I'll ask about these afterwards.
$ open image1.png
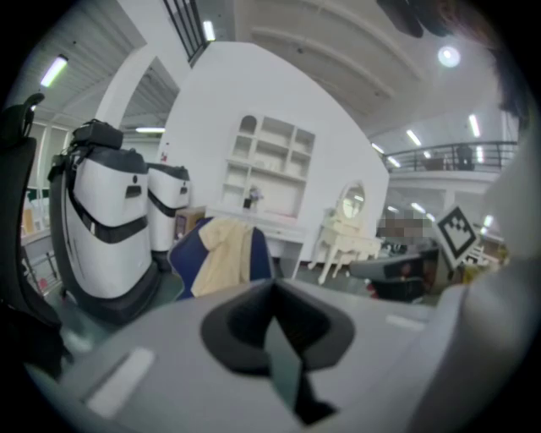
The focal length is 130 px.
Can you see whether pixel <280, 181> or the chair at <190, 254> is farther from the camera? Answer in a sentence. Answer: Pixel <280, 181> is more distant.
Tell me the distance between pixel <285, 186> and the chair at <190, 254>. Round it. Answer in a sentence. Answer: It's about 1.4 m.
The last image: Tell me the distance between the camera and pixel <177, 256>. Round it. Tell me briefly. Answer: Approximately 0.4 m.
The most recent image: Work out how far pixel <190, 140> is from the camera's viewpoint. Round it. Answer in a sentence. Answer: The camera is 1.4 m from pixel <190, 140>.
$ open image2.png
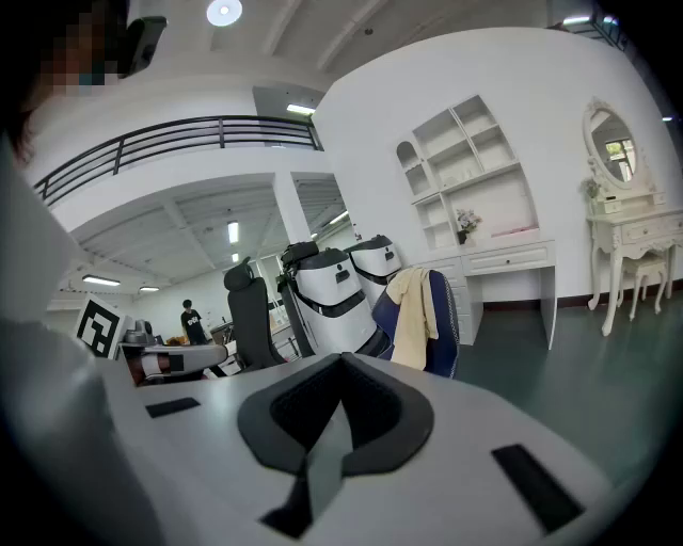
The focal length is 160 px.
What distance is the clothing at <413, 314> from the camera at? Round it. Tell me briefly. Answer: 0.6 m, roughly.
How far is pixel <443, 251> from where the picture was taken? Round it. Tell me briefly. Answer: Depth: 1.2 m.
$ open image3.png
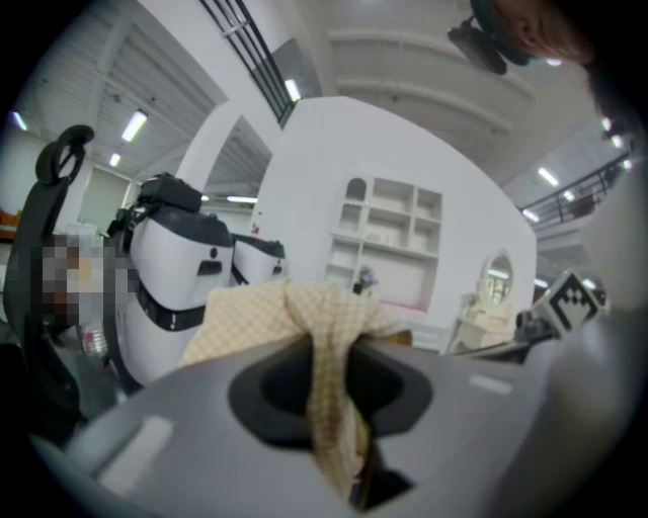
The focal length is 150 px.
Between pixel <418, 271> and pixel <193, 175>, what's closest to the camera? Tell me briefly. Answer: Looks like pixel <193, 175>.
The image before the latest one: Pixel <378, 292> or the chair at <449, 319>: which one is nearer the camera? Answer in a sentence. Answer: Pretty sure it's the chair at <449, 319>.
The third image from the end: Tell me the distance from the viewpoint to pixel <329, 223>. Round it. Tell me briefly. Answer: 1.8 m.
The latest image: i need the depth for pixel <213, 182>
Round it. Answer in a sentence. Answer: The depth is 3.4 m.
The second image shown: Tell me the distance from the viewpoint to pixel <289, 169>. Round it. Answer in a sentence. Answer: That's 1.9 m.
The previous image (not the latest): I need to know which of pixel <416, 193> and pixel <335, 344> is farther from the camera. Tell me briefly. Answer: Looks like pixel <416, 193>.
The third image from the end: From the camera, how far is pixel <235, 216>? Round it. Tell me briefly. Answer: Roughly 1.1 m.
